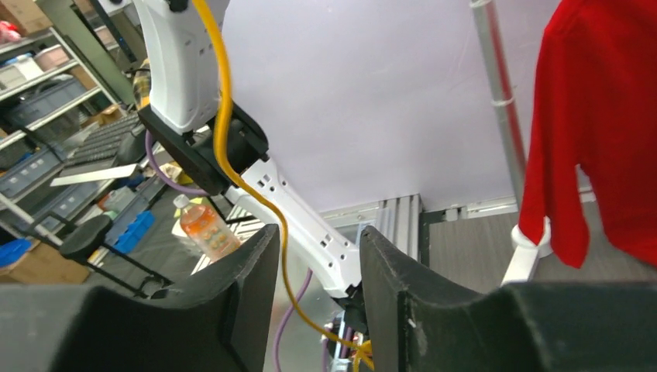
gap fingertips the red garment at pixel [594, 125] (cm) = 30.7
